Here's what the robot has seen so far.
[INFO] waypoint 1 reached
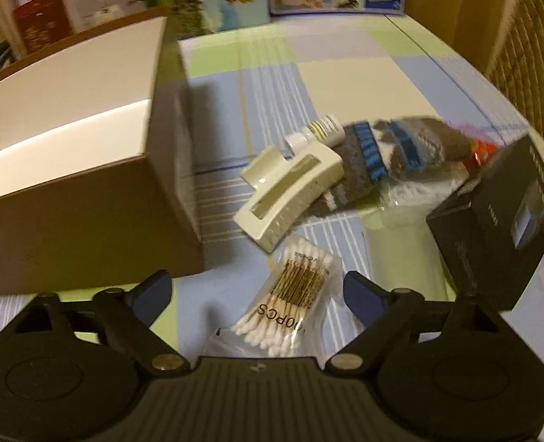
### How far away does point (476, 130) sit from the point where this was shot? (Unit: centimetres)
27.1 cm

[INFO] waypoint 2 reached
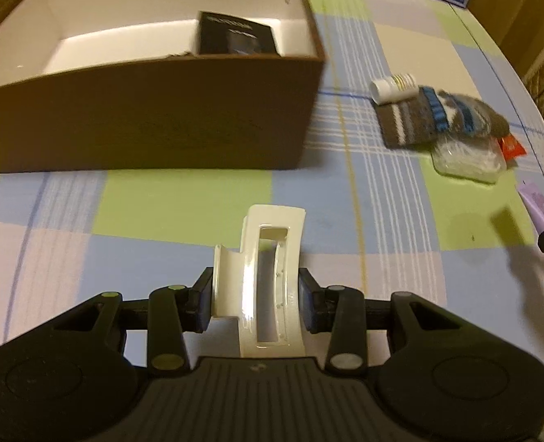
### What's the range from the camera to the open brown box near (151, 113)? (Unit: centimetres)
17.9 cm

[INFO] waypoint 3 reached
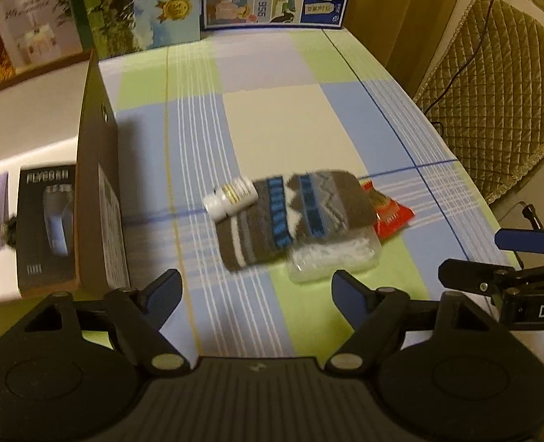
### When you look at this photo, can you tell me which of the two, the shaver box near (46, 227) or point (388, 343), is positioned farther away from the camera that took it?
the shaver box near (46, 227)

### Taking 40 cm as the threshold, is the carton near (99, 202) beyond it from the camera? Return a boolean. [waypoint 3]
false

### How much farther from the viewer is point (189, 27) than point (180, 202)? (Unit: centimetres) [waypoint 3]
11.6 cm

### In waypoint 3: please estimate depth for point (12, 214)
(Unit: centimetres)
25.4 cm

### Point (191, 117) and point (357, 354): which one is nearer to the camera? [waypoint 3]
point (357, 354)

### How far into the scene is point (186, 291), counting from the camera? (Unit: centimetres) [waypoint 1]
20.4 cm

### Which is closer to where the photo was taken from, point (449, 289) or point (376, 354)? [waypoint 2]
point (376, 354)

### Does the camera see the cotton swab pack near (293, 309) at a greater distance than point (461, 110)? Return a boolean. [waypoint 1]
false

